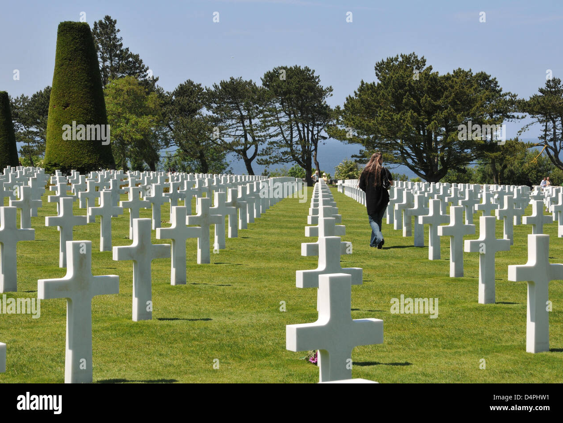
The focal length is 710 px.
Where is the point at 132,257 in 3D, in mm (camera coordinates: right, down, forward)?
(-1401, 430, 6664)

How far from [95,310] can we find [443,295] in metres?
3.99

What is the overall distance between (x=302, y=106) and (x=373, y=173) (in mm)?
57720

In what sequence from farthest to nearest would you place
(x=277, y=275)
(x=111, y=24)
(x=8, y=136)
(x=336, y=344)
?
(x=111, y=24), (x=8, y=136), (x=277, y=275), (x=336, y=344)

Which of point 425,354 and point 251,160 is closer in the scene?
point 425,354

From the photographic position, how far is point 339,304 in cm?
384

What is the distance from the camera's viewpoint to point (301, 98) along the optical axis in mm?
69683

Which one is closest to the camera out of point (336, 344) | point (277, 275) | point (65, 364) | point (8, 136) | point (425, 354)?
point (336, 344)

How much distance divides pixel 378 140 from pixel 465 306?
4920 centimetres

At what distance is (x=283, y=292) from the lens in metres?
8.53

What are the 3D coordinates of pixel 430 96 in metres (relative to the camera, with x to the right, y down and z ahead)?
(11.16, -8.56, 52.88)

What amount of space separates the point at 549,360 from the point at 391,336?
4.58ft

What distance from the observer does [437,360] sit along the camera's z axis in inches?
221

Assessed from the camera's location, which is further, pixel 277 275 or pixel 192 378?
pixel 277 275

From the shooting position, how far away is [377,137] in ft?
182

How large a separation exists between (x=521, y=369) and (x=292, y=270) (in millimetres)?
5219

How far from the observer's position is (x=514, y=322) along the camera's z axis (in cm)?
702

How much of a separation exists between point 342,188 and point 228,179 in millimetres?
25227

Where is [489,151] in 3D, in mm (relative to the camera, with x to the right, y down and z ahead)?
(15691, -4521, 53367)

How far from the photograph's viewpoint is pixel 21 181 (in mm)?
21285

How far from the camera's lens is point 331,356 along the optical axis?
155 inches

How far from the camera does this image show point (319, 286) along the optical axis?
3.94 metres

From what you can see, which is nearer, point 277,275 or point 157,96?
point 277,275
